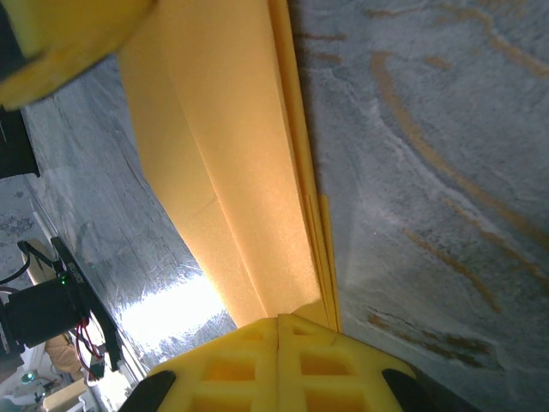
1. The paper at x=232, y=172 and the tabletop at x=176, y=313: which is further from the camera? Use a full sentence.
Of the paper at x=232, y=172 and the tabletop at x=176, y=313, the more distant from the viewpoint is the tabletop.
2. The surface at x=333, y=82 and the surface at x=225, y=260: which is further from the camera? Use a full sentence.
Of the surface at x=333, y=82 and the surface at x=225, y=260, the more distant from the viewpoint is the surface at x=225, y=260.
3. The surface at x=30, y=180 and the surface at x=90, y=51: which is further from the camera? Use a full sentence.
Of the surface at x=30, y=180 and the surface at x=90, y=51, the more distant from the viewpoint is the surface at x=30, y=180.
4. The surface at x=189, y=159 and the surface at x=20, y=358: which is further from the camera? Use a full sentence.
Of the surface at x=189, y=159 and the surface at x=20, y=358, the more distant from the viewpoint is the surface at x=20, y=358.
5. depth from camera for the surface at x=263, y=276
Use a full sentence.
In this image, the depth of the surface at x=263, y=276 is roughly 92 millimetres.
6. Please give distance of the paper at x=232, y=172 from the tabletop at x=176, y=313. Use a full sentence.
The actual distance between the paper at x=232, y=172 and the tabletop at x=176, y=313 is close to 105 millimetres.
